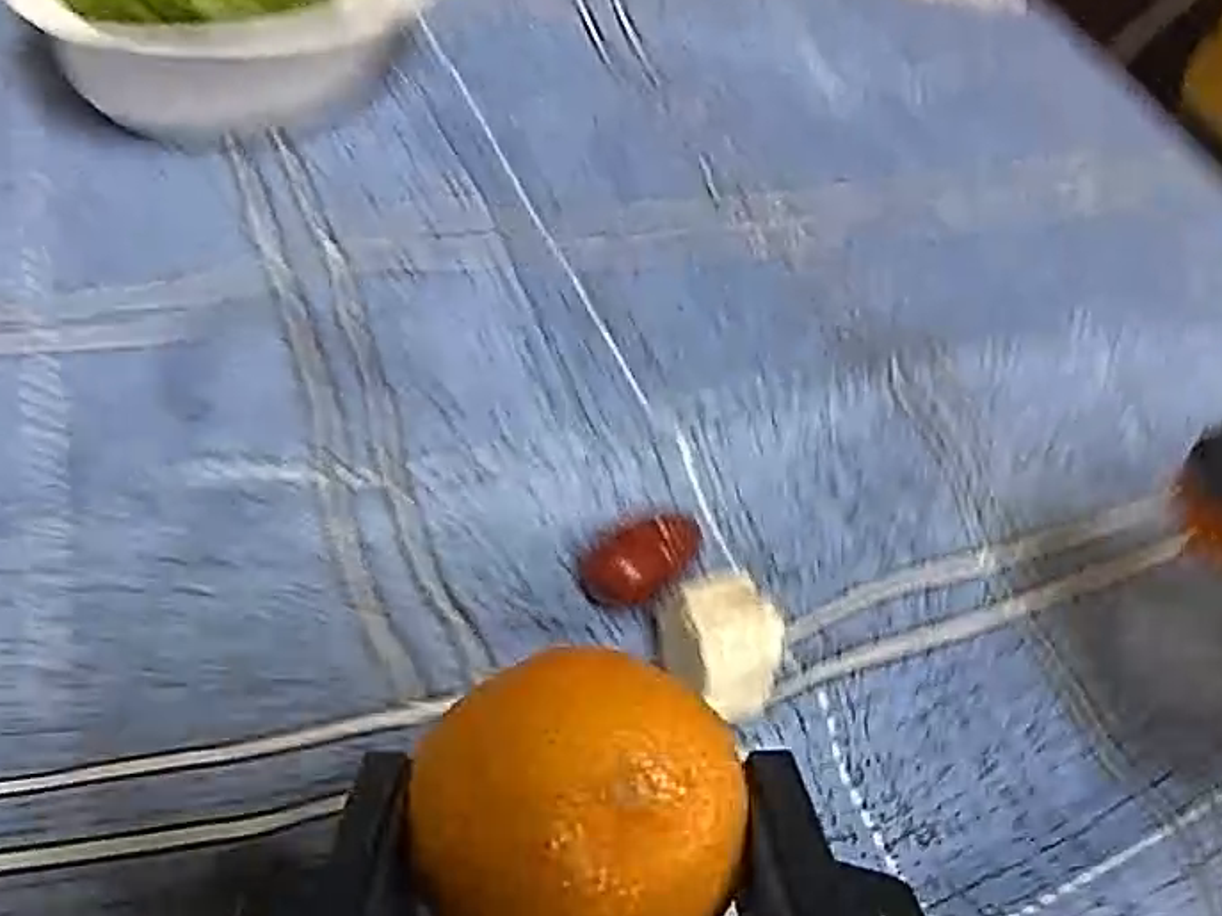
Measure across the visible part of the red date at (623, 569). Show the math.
Physical size ≈ 2.8 cm
Edges: (588, 601), (685, 514)
Size in pixels = √((685 − 588)² + (601 − 514)²) = 130 px
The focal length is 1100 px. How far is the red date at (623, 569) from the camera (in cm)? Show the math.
Distance from the camera = focal length × physical size / size in pixels = 1100 × 2.8 / 130 = 23.7 cm
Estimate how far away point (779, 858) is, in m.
0.094
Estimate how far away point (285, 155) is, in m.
0.326
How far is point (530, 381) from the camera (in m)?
0.277
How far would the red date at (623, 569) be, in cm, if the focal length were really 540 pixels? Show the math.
Distance from the camera = focal length × physical size / size in pixels = 540 × 2.8 / 130 = 11.6 cm
